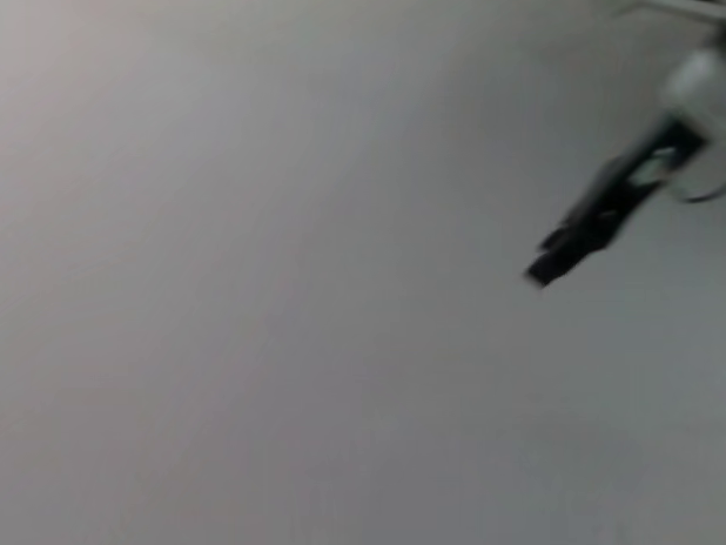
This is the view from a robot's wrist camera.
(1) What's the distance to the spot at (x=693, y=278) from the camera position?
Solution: 0.463 m
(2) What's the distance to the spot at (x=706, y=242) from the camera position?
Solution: 0.473 m
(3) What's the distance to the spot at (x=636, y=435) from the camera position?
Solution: 0.427 m
